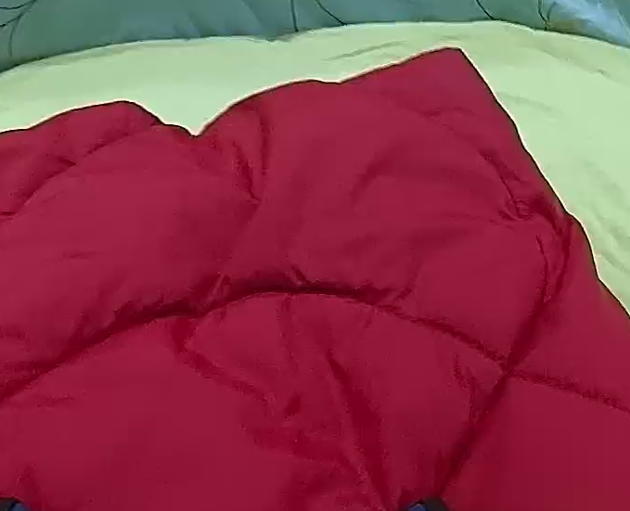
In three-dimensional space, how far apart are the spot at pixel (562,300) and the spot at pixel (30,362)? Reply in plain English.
Straight-line distance, the spot at pixel (562,300) to the spot at pixel (30,362): 15.4 cm.
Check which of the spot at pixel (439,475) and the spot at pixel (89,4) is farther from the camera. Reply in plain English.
Between the spot at pixel (89,4) and the spot at pixel (439,475), the one that lies farther from the camera is the spot at pixel (89,4).
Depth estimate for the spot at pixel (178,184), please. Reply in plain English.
From where the picture was taken, the spot at pixel (178,184) is about 19.2 cm away.
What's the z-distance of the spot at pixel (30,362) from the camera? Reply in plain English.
The estimated depth of the spot at pixel (30,362) from the camera is 14.1 cm.
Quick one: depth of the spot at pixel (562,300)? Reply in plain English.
Relative to the camera, the spot at pixel (562,300) sits at a depth of 15.8 cm.
